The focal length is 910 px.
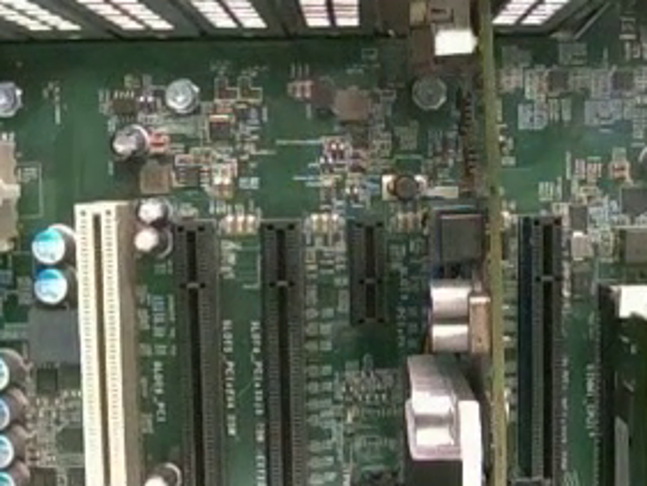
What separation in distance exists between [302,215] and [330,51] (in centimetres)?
3.9

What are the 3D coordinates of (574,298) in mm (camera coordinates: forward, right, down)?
(216, 61, 13)

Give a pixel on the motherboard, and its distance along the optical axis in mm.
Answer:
[284, 132], 217 mm

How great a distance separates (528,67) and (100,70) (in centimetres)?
10.1

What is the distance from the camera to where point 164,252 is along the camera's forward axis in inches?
8.55

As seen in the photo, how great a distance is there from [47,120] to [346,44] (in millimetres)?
73

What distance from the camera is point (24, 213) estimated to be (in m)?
0.22

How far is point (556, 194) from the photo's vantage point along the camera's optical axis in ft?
0.70

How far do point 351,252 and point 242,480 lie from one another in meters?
0.06

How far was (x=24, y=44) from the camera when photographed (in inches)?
8.57

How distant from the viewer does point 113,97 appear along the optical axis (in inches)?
8.59

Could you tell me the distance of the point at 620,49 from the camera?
21.2 centimetres

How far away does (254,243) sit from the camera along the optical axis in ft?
0.72

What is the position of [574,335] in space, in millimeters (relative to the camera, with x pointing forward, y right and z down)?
(217, 61, 22)

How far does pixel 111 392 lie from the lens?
21.0 cm

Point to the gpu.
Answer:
(445, 477)
